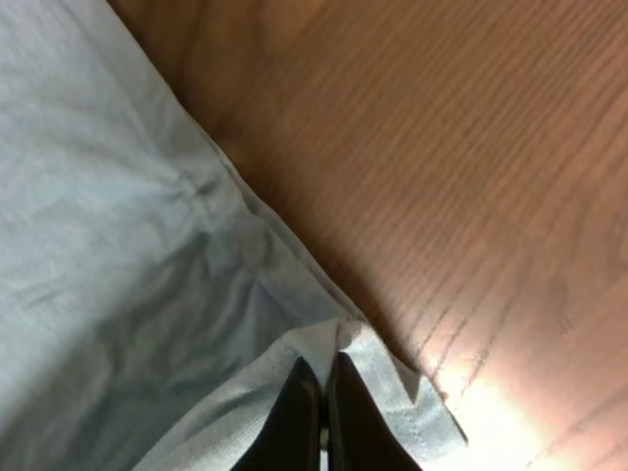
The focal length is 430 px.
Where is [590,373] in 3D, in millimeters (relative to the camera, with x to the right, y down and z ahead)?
(131, 66, 198)

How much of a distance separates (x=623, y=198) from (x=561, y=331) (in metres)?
0.07

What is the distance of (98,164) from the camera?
0.17 meters

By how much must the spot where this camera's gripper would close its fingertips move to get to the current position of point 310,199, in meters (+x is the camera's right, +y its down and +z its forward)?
(-0.003, -0.050, 0.085)

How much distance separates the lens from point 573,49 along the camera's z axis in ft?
0.57

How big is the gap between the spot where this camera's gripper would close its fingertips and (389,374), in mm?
104

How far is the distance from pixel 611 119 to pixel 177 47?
0.18 metres

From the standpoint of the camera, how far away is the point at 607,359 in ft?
0.65

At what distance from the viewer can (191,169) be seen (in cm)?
17.4

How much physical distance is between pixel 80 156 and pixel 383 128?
0.12 m

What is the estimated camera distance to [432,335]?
0.19 meters

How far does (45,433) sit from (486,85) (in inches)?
9.71

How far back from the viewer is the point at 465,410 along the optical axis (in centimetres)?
19.9

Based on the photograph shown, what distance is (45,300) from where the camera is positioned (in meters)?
0.18

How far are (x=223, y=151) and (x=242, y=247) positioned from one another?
0.134 feet

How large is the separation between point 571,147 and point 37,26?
22.3 centimetres

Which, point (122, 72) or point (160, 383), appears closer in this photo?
point (122, 72)

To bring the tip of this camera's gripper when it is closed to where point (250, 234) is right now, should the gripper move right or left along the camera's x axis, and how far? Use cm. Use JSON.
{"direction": "left", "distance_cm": 2.8}

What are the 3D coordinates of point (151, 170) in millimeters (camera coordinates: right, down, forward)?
(-67, -27, 175)

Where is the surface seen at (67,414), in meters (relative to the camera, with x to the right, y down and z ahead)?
(-0.111, 0.080, 0.191)

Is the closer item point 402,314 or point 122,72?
point 122,72

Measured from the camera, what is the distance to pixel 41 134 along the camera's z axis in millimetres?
171

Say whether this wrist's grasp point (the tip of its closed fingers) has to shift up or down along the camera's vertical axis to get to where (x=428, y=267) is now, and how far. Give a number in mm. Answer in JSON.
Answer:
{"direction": "up", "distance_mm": 20}

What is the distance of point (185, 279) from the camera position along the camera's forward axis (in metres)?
0.18
